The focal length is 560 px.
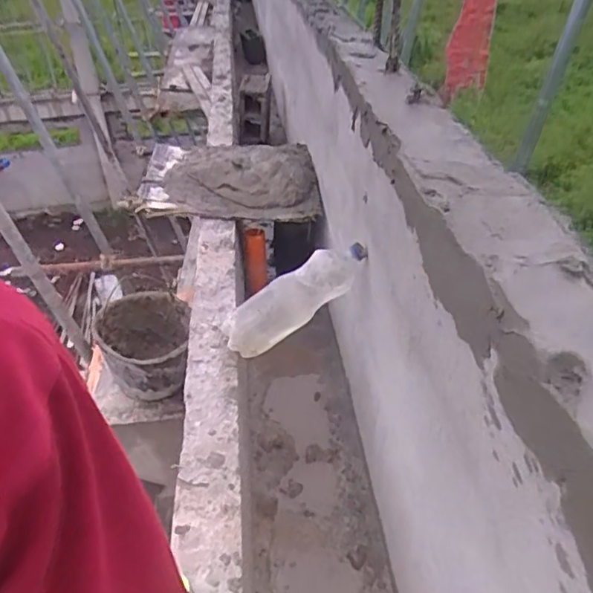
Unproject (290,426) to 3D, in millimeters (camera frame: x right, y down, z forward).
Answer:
(-12, 287, 1236)

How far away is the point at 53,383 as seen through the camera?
200mm

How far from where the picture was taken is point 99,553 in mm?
238

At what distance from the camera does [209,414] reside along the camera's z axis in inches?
35.48

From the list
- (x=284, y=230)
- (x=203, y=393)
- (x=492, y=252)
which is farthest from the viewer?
(x=284, y=230)

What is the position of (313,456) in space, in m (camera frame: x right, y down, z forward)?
(0.035, 0.336, 1.179)

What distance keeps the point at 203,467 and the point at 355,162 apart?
55.6cm

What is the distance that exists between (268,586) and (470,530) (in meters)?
0.532

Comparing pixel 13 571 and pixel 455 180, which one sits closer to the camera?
pixel 13 571

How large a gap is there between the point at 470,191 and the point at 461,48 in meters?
1.881

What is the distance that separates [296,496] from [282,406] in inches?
9.43

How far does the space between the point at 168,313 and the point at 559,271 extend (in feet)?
3.457

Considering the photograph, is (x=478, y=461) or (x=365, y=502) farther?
(x=365, y=502)

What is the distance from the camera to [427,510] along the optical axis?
28.00 inches

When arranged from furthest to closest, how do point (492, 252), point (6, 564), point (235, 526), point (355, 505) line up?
point (355, 505)
point (235, 526)
point (492, 252)
point (6, 564)

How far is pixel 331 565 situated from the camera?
3.229ft

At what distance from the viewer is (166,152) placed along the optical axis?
5.367 ft

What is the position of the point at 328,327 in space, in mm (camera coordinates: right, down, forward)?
(81, 78, 1414)

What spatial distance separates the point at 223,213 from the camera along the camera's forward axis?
1.385 metres

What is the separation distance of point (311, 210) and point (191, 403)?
69.4cm

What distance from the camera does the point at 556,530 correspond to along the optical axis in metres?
0.376

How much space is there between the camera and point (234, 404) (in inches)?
36.11

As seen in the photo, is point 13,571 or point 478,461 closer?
point 13,571
